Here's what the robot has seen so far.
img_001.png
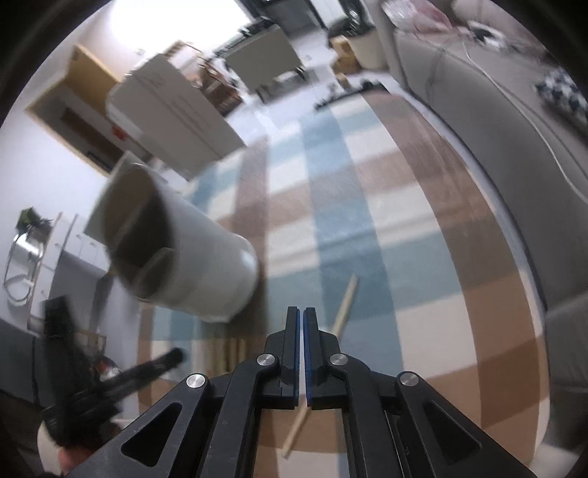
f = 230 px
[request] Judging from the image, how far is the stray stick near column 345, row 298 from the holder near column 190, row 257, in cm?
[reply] 14
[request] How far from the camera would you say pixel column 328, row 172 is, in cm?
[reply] 28
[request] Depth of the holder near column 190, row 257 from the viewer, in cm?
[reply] 18
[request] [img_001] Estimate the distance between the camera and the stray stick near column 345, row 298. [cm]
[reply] 20
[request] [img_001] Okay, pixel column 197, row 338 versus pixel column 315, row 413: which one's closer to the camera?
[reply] pixel column 315, row 413
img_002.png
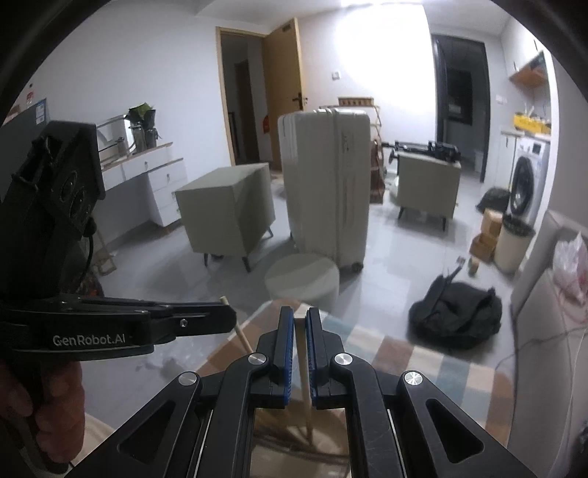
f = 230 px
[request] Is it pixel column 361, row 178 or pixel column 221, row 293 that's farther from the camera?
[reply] pixel column 221, row 293
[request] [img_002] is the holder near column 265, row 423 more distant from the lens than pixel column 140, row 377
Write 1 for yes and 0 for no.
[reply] 0
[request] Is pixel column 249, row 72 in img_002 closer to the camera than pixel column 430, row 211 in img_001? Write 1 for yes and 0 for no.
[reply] 0
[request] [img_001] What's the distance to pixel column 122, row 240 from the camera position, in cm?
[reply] 18
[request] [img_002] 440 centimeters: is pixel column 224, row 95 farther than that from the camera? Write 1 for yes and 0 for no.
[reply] 0
